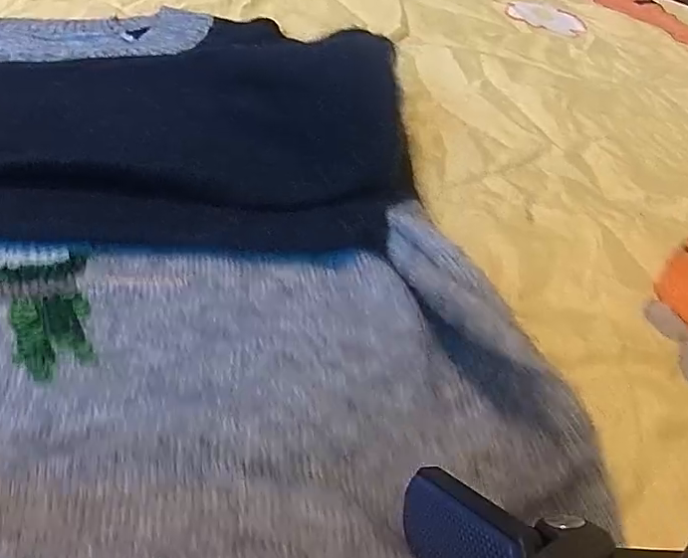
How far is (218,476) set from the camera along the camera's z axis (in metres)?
0.138

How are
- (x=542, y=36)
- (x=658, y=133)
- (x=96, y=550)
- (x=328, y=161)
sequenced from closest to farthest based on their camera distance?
(x=96, y=550), (x=328, y=161), (x=658, y=133), (x=542, y=36)

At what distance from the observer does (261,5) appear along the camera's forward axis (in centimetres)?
39.3

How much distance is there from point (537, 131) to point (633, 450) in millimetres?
173

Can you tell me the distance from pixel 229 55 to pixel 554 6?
0.322m

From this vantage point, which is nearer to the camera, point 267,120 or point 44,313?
point 44,313

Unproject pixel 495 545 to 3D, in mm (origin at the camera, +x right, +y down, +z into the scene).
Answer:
(24, 39, 104)

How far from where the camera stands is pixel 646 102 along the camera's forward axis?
36.8 centimetres

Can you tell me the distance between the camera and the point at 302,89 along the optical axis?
233 mm

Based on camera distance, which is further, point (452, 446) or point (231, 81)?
point (231, 81)

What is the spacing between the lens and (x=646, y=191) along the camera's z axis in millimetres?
282

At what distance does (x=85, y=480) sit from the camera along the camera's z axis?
5.19 inches

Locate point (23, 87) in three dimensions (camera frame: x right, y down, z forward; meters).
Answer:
(-0.110, -0.069, 0.237)

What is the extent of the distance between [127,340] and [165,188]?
0.058 meters

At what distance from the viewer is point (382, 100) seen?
0.220 metres

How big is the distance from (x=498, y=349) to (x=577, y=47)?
325 mm

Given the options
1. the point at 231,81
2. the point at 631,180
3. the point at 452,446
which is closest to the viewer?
the point at 452,446

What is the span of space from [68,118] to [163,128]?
0.103 feet

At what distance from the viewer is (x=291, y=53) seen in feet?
0.823

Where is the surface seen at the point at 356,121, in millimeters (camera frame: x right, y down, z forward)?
(5, -47, 220)

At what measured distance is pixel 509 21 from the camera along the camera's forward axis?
43.8 cm

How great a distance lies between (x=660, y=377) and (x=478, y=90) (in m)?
0.185
